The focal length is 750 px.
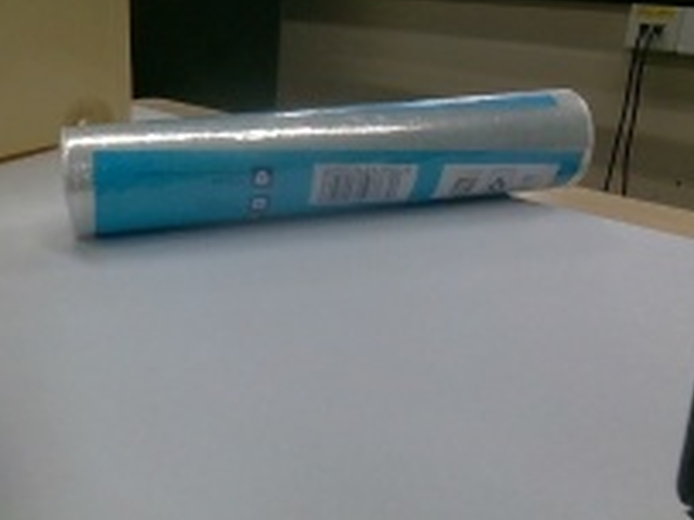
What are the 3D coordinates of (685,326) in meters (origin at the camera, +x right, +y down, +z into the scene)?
(0.140, 0.029, 0.329)

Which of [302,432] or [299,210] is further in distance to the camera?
[299,210]

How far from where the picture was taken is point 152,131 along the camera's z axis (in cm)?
38.8

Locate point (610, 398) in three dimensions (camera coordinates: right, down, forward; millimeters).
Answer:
(94, 51, 280)

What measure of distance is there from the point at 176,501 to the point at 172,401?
0.052m

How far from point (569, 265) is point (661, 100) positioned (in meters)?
1.253

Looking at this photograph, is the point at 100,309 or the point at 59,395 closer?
the point at 59,395

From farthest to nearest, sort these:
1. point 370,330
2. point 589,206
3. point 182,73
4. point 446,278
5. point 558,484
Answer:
1. point 182,73
2. point 589,206
3. point 446,278
4. point 370,330
5. point 558,484

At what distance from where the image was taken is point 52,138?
1.775 feet

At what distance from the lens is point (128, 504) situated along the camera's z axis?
219 mm

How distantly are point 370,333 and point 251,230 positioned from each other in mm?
125

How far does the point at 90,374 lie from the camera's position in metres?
0.281

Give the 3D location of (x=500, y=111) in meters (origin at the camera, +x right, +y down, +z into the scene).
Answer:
(0.085, -0.084, 0.442)

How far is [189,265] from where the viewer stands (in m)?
0.371

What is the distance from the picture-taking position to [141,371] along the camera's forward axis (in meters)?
0.285

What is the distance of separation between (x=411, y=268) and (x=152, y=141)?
14.9 cm

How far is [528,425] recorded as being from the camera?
0.264 metres

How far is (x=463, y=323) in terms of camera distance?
32.6cm

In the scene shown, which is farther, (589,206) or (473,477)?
(589,206)

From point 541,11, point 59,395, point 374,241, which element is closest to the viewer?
point 59,395

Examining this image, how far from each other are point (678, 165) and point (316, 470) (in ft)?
4.763

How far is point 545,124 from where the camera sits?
0.446m

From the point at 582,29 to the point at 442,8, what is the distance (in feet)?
1.032
